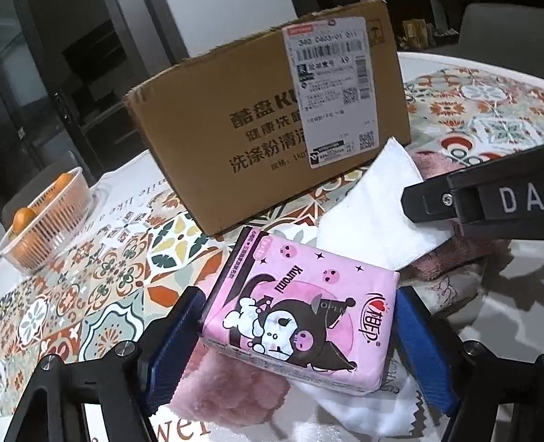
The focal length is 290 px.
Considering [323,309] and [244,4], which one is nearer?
[323,309]

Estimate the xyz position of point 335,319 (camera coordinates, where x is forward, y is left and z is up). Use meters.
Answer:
(0.098, -0.022, -0.035)

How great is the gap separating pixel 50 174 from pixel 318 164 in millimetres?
761

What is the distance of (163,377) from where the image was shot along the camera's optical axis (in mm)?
74

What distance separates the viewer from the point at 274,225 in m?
0.251

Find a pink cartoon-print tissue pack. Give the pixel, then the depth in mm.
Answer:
(302, 317), 98 mm

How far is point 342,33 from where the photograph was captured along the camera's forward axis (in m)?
0.192

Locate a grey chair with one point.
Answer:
(529, 33)

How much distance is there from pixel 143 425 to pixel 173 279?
20.2 centimetres

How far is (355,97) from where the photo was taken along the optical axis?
0.225 m

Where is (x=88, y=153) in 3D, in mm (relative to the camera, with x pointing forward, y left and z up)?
(1359, 1027, 360)

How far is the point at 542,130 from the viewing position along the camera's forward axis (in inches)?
8.11

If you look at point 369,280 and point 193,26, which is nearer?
point 369,280

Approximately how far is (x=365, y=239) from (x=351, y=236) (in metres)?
0.012

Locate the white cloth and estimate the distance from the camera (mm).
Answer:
(378,203), 152 mm

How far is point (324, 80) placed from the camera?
0.212 m

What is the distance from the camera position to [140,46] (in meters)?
1.245

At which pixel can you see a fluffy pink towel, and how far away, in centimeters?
(230, 394), 11.0 centimeters

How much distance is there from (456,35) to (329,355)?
2.899 m

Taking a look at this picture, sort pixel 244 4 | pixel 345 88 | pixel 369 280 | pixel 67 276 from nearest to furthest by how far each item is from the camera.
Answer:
pixel 369 280 → pixel 345 88 → pixel 67 276 → pixel 244 4

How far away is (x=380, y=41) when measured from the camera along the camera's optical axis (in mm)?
202
